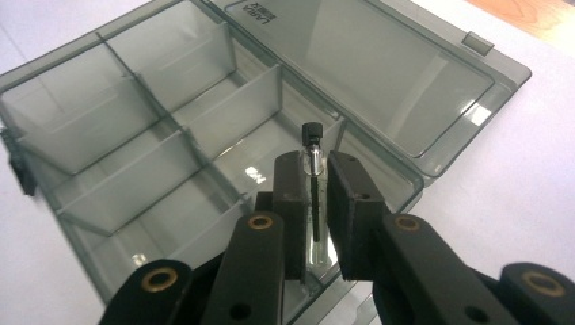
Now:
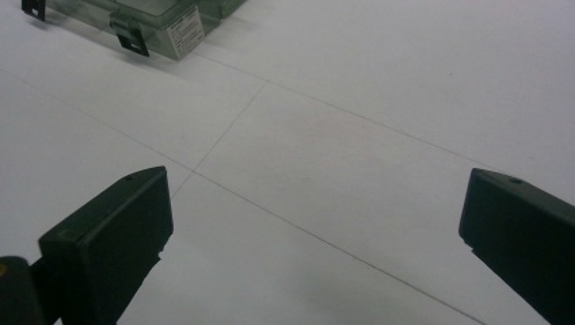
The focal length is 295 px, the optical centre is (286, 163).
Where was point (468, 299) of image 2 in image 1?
out of view
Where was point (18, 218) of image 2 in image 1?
out of view
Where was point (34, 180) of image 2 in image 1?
out of view
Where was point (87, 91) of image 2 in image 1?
out of view
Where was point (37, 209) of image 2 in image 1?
out of view
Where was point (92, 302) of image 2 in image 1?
on the gripper
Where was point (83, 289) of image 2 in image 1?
on the gripper
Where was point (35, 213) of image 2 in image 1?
out of view
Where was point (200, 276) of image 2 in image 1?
out of view
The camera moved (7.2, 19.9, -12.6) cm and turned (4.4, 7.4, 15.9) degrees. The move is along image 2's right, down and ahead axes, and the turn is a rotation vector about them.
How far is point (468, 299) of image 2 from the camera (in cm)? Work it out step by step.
In image 1: out of view, so can't triangulate
Depth by eye ~ 14.9 cm
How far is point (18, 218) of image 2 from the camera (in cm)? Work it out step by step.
In image 1: out of view, so can't triangulate
Depth by eye ~ 17.7 cm
